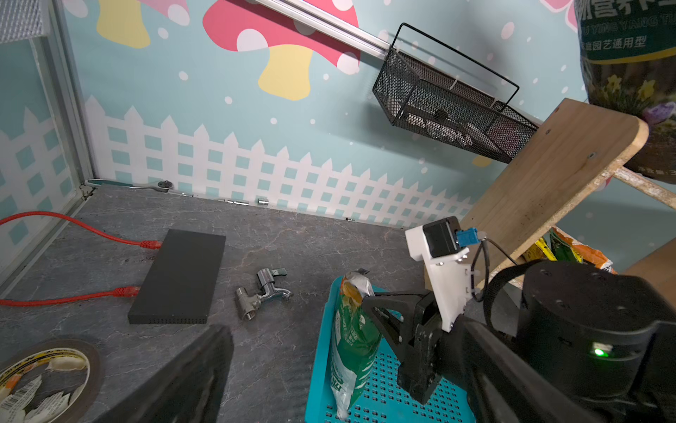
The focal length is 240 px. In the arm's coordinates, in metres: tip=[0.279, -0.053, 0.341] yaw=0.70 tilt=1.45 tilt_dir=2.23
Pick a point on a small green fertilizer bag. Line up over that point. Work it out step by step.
Small green fertilizer bag: at (351, 344)
Where the gripper would land: below the image
Gap right in the image ≈ 0.080 m
Gap up in the image ≈ 0.099 m
Image right, in the arm's axes = (cos(yaw), sin(yaw)) = (cos(0.70), sin(0.70)) = (0.765, 0.644)
Image up, in the arm's axes = (-sin(yaw), cos(yaw)) = (-0.644, 0.765)
Move = gap right × image right + gap up × image up = 0.080 × (0.765, 0.644) + 0.099 × (-0.644, 0.765) = (-0.003, 0.127) m
Target = tip + move = (0.279, -0.053) + (-0.003, 0.127) = (0.276, 0.074) m
Distance to move = √((-0.003)² + 0.127²) = 0.127 m
Lined up to begin with (within 0.02 m)? 0.127 ≥ 0.02, so no
